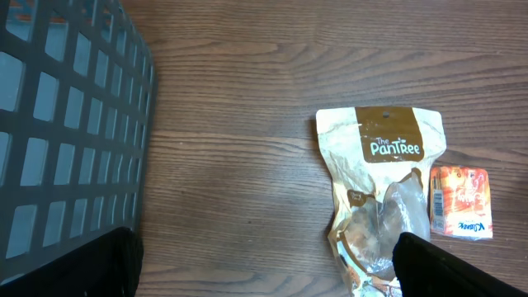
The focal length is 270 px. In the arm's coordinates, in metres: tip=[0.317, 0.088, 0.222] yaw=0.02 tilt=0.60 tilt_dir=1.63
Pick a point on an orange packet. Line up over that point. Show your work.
Orange packet: pixel (460, 198)
Where the gripper would land: (269, 204)
Error right in the image ≈ 0.209 m
Error up in the image ≈ 0.010 m
Image right, in the arm's axes = (cos(yaw), sin(yaw)) = (cos(0.02), sin(0.02)) = (1.000, 0.020)
Image up, in the arm's axes = (-sin(yaw), cos(yaw)) = (-0.020, 1.000)
Move = error right × image right + error up × image up = 0.209 × (1.000, 0.020) + 0.010 × (-0.020, 1.000) = (0.209, 0.014) m
Goal = tip + move = (0.317, 0.088) + (0.209, 0.014) = (0.526, 0.102) m
Length of the move = √(0.209² + 0.014²) = 0.209 m
Already lined up (within 0.02 m)? 0.209 ≥ 0.02, so no
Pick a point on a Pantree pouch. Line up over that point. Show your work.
Pantree pouch: pixel (382, 143)
Where the gripper would land: (269, 204)
Error right in the image ≈ 0.119 m
Error up in the image ≈ 0.067 m
Image right, in the arm's axes = (cos(yaw), sin(yaw)) = (cos(0.02), sin(0.02)) = (1.000, 0.020)
Image up, in the arm's axes = (-sin(yaw), cos(yaw)) = (-0.020, 1.000)
Move = error right × image right + error up × image up = 0.119 × (1.000, 0.020) + 0.067 × (-0.020, 1.000) = (0.118, 0.069) m
Goal = tip + move = (0.317, 0.088) + (0.118, 0.069) = (0.435, 0.157) m
Length of the move = √(0.118² + 0.069²) = 0.137 m
Already lined up (within 0.02 m)? 0.137 ≥ 0.02, so no
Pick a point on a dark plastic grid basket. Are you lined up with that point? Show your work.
Dark plastic grid basket: pixel (79, 82)
Where the gripper would land: (269, 204)
Error right in the image ≈ -0.124 m
Error up in the image ≈ 0.088 m
Image right, in the arm's axes = (cos(yaw), sin(yaw)) = (cos(0.02), sin(0.02)) = (1.000, 0.020)
Image up, in the arm's axes = (-sin(yaw), cos(yaw)) = (-0.020, 1.000)
Move = error right × image right + error up × image up = -0.124 × (1.000, 0.020) + 0.088 × (-0.020, 1.000) = (-0.126, 0.086) m
Goal = tip + move = (0.317, 0.088) + (-0.126, 0.086) = (0.191, 0.174) m
Length of the move = √((-0.126)² + 0.086²) = 0.153 m
Lined up (within 0.02 m)? 0.153 ≥ 0.02, so no
